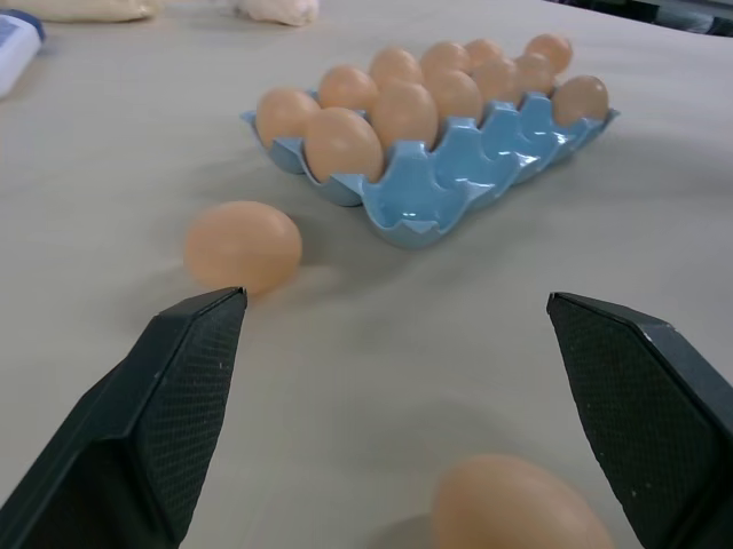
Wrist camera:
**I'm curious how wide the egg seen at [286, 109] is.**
~1.4 in

